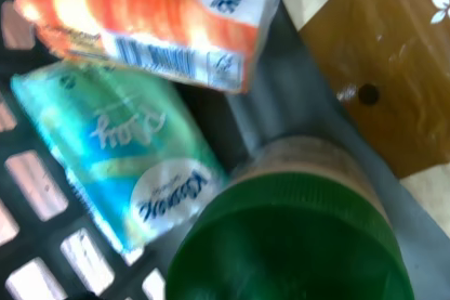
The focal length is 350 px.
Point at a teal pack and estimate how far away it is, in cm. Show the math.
Position in the image: (111, 118)
Opposite edges: (77, 64), (177, 224)
Size in the image = √((177 - 77)² + (224 - 64)²) = 189 px
Physical size ≈ 7.0 cm
Distance = focal length · physical size / size in the image = 350 · 7.0 / 189 = 13.0 cm
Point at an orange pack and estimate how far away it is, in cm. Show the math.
Position in the image: (186, 36)
Opposite edges: (43, 42), (262, 42)
Size in the image = 262 - 43 = 219 px
Physical size ≈ 7.4 cm
Distance = focal length · physical size / size in the image = 350 · 7.4 / 219 = 11.8 cm
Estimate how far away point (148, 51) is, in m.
0.113
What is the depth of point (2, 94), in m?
0.129
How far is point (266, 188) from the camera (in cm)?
9.1
